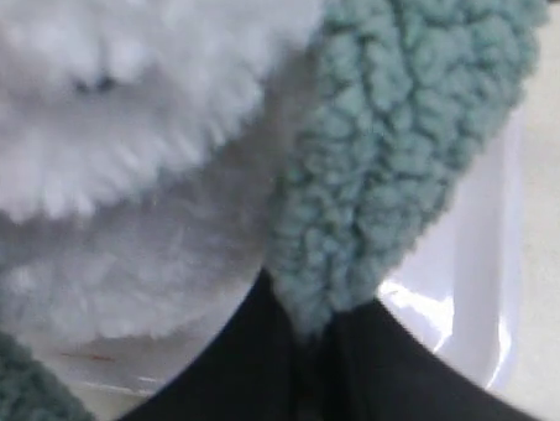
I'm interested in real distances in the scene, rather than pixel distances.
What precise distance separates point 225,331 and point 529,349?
0.15 metres

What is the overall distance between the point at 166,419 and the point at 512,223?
17.1cm

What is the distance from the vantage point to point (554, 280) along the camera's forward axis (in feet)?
0.68

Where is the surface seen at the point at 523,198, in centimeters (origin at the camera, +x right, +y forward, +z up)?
(8.5, 21.4, 0.4)

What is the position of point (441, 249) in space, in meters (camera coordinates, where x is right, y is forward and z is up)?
(0.055, 0.209, -0.013)

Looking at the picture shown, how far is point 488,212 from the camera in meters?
0.21

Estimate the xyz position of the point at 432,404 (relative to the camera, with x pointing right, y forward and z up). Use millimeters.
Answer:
(16, 68, -21)

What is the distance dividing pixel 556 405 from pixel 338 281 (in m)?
0.14

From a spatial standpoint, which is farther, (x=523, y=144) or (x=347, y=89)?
(x=523, y=144)

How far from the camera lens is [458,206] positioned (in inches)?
8.34

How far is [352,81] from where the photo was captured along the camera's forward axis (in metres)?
0.09

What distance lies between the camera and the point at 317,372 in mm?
103

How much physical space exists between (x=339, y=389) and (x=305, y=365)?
0.060ft

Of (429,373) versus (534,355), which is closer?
(429,373)

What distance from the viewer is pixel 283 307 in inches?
3.78

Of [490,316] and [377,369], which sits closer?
[377,369]

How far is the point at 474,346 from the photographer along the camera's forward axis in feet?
0.66

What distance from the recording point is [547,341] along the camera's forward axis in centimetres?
20.3

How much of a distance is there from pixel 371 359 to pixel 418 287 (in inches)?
5.12

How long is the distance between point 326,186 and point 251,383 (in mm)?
31

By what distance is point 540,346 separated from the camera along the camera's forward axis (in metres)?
0.20
